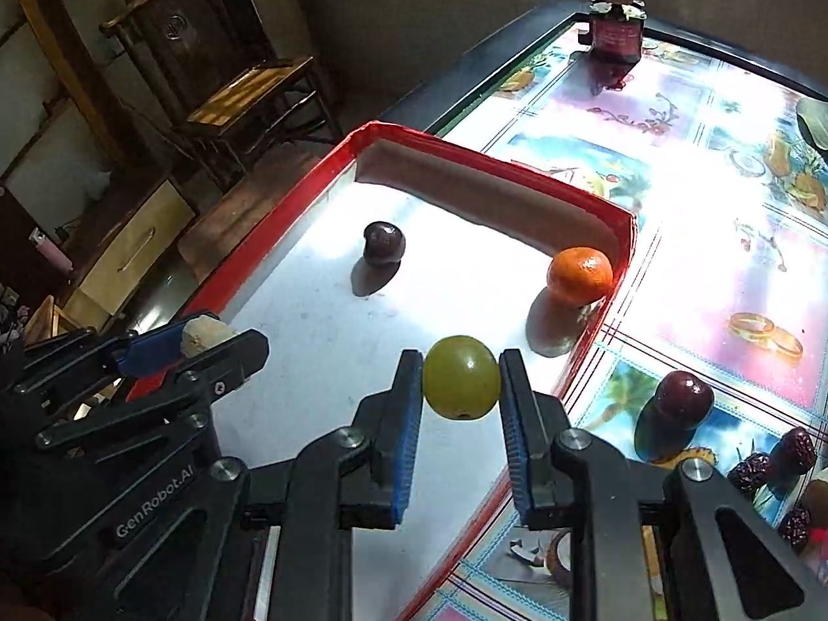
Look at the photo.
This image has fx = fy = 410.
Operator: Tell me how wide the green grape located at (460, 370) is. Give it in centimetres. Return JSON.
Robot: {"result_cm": 2.2}
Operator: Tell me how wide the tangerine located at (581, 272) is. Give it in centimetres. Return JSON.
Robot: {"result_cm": 3.4}
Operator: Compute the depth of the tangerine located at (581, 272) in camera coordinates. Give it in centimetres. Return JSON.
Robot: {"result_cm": 19.2}
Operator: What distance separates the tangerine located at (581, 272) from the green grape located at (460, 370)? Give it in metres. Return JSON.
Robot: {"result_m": 0.107}
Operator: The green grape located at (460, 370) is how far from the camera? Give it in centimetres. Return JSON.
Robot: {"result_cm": 10.6}
